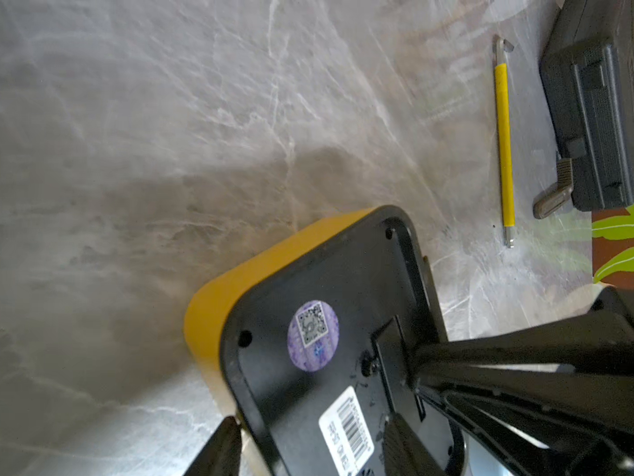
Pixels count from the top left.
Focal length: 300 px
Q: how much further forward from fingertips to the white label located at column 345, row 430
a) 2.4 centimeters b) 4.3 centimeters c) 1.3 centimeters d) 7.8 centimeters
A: c
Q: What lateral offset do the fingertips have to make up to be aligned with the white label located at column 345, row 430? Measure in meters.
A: 0.013 meters right
